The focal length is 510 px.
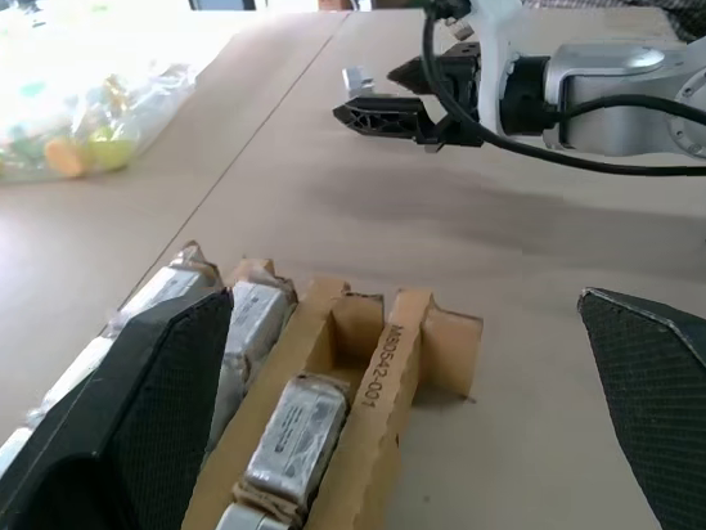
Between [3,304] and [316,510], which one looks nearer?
[316,510]

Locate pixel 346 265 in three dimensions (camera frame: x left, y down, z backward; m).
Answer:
(0.004, 0.000, -0.308)

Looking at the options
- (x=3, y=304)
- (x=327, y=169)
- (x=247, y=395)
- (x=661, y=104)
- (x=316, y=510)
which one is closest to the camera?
(x=316, y=510)

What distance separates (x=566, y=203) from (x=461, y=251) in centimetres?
8.5

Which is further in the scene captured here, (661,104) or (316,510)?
(661,104)

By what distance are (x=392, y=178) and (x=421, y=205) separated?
0.128ft

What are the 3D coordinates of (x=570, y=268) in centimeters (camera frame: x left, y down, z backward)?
(-12.5, 0.2, -28.9)

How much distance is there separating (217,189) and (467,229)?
0.616 feet

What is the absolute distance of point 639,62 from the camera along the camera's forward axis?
266 millimetres

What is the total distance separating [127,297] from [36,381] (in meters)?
0.066

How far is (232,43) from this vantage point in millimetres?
612

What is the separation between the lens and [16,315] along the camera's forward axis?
29.8 centimetres

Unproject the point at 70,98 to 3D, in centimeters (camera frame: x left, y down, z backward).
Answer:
(23.2, -13.7, -41.4)

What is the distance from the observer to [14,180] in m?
0.417

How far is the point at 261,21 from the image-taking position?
66.0 centimetres

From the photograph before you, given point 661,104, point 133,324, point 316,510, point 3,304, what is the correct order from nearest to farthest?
1. point 133,324
2. point 316,510
3. point 661,104
4. point 3,304

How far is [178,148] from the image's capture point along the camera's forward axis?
43.2cm

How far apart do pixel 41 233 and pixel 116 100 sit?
5.15 inches

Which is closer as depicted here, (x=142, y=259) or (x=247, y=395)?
(x=247, y=395)

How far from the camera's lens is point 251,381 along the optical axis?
0.211m

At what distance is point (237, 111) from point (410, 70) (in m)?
0.200

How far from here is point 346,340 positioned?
24.3 cm

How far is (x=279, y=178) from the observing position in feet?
1.270
